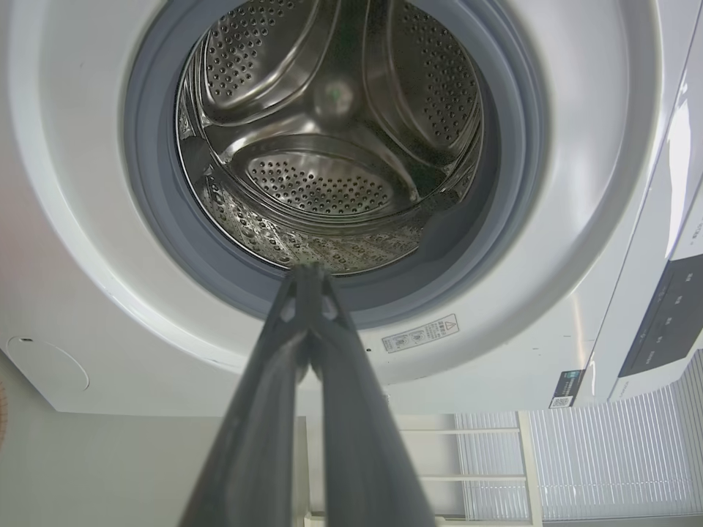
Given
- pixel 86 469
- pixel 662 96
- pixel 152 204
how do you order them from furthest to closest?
1. pixel 86 469
2. pixel 152 204
3. pixel 662 96

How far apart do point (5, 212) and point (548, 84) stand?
0.471 meters

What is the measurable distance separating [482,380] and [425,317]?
0.329 feet

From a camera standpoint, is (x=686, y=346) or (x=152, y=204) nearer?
(x=152, y=204)

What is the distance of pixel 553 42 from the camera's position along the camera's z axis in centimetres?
24.7

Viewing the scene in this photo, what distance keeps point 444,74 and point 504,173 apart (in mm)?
371

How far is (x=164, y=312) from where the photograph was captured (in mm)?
389

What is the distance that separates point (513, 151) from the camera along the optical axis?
0.287 m

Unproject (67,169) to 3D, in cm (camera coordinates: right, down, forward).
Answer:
(-25.5, -8.5, 29.6)

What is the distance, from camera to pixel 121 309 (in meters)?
0.363

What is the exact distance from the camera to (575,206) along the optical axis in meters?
0.312

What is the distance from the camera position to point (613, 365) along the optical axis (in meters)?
0.406

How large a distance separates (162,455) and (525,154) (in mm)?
898

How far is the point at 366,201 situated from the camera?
732mm

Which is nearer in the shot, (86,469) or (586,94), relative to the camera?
(586,94)

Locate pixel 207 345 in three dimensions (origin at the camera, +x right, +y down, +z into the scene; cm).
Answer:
(-16.8, 9.6, 41.0)

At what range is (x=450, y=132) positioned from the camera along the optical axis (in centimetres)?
63.8

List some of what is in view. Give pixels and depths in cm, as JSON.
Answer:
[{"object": "steel drum", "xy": [318, 176], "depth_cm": 69.5}]
